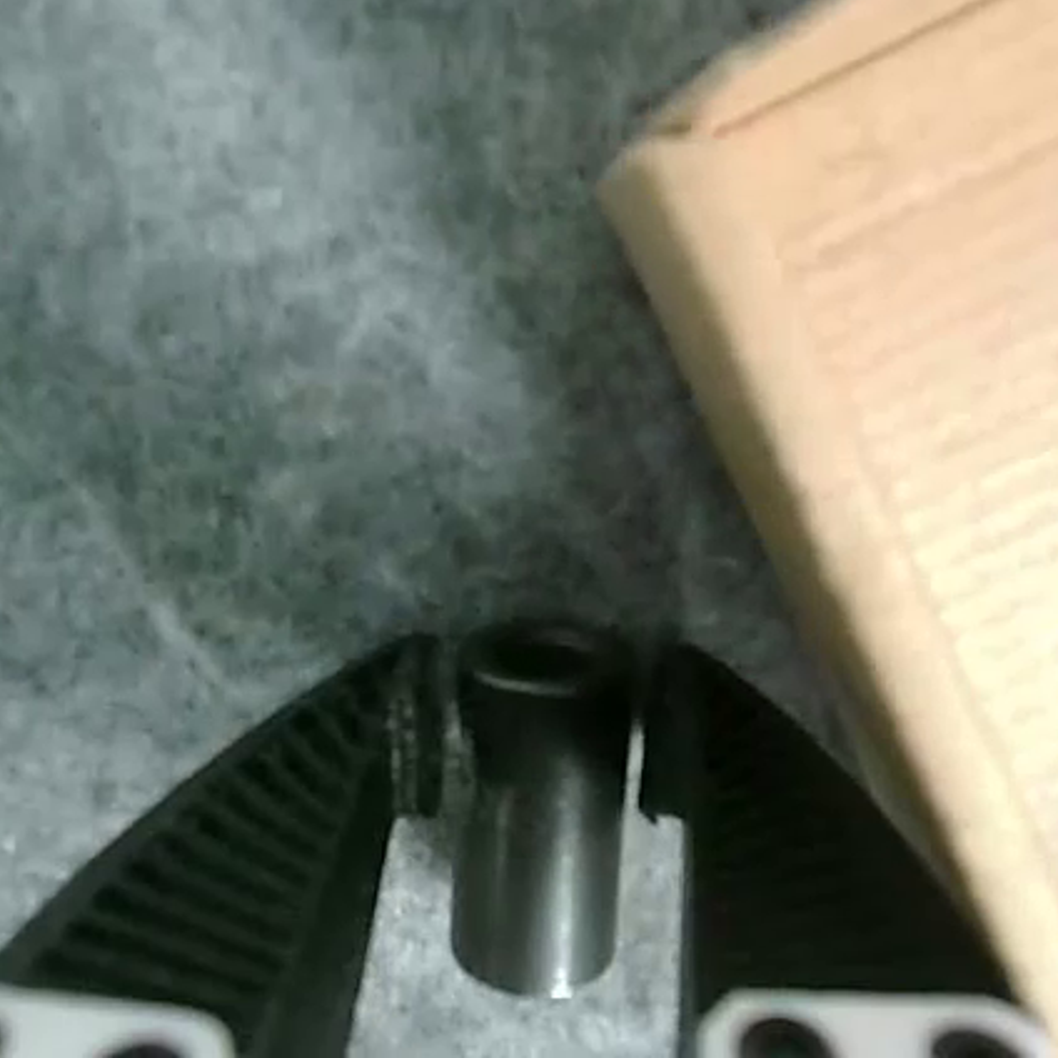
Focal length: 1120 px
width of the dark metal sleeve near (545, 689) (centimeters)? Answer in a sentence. To grasp the dark metal sleeve near (545, 689), the gripper must open about 1.4 centimeters.
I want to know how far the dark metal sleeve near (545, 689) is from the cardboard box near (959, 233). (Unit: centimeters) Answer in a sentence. The dark metal sleeve near (545, 689) and the cardboard box near (959, 233) sit about 5.9 centimeters from each other.
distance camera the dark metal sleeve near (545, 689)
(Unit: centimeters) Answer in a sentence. From the lens, the dark metal sleeve near (545, 689) is about 10.3 centimeters away.
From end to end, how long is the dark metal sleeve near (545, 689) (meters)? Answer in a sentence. Measured end to end, the dark metal sleeve near (545, 689) is approximately 0.034 meters.
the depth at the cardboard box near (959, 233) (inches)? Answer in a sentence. Measured from the camera, the cardboard box near (959, 233) is 4.3 inches away.
